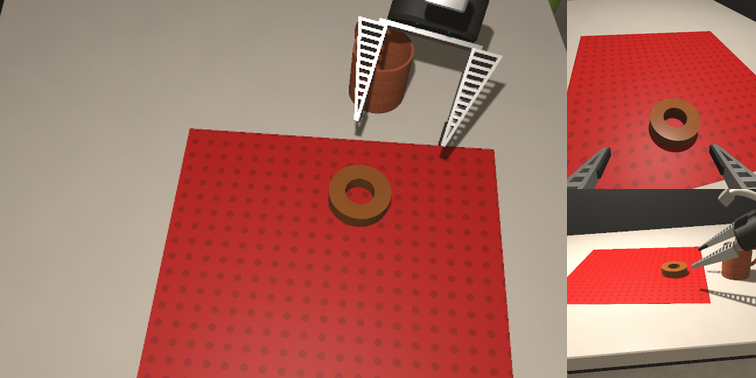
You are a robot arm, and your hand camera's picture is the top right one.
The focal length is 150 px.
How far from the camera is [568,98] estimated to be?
0.233 metres

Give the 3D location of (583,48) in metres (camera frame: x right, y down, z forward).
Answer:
(-0.176, -0.104, 0.334)

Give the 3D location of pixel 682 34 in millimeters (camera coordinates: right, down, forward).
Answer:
(59, -170, 422)

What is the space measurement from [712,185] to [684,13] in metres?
0.543

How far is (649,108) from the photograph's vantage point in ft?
0.761

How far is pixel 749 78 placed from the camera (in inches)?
11.99

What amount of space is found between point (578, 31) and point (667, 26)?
24.6 cm

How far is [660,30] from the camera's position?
42.6 centimetres

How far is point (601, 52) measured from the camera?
32.8cm

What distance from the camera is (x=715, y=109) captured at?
24.1 cm

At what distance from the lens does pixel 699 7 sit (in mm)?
600

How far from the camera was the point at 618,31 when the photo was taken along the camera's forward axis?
1.324 ft

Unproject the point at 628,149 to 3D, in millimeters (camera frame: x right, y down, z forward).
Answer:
(-42, 68, 185)

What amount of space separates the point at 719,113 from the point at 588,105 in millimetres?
203

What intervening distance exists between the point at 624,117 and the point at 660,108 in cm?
5.5

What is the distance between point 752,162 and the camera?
18.6 cm
